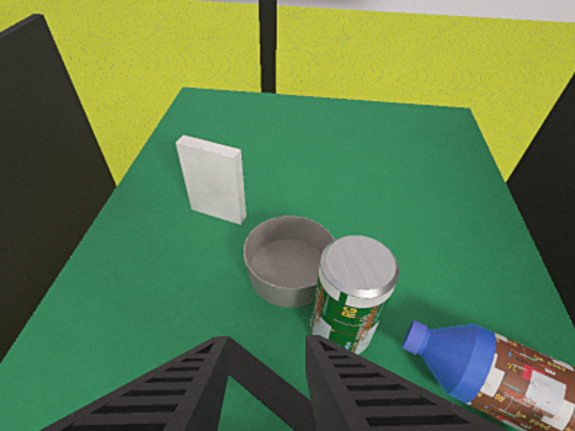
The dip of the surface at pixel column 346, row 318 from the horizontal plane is 90 deg.
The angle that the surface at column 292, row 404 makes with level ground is 0 deg.
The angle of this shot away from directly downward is 45 deg.
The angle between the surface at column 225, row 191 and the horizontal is 90 deg.
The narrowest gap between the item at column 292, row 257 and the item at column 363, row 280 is 0.3 inches.
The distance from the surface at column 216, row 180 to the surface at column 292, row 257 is 5.4 inches.
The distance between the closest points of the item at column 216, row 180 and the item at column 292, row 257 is 2.0 inches.
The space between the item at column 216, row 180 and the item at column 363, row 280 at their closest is 6.5 inches.
